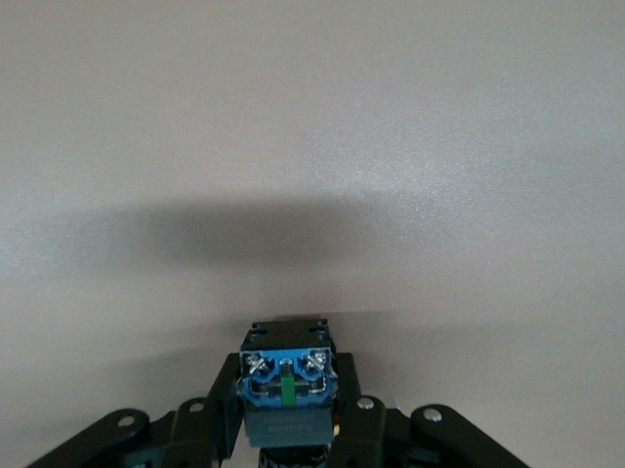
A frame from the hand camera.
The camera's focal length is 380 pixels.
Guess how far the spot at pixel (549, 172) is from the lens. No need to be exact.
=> 161 millimeters.
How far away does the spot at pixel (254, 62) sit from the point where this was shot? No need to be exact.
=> 161 millimeters.
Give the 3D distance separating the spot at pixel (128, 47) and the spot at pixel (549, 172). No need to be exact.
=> 189 millimeters.
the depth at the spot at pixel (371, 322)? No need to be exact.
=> 167 millimeters.
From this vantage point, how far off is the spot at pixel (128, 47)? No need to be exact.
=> 162 millimeters.
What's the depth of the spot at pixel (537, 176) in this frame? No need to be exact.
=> 161 millimeters.
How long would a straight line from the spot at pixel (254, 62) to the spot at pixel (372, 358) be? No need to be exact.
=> 139 millimeters.
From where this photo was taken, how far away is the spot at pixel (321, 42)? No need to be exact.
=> 160 millimeters.
